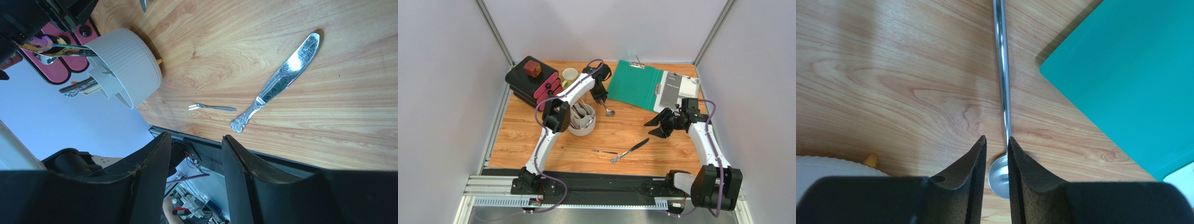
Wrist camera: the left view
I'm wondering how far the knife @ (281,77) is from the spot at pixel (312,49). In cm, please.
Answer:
4.8 cm.
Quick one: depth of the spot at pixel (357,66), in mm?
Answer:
162 mm.
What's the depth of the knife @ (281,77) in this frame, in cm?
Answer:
21.7 cm.
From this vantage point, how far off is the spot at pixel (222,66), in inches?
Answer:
11.1 in.
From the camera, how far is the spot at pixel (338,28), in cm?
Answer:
15.5 cm.
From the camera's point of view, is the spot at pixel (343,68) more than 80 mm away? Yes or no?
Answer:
Yes.
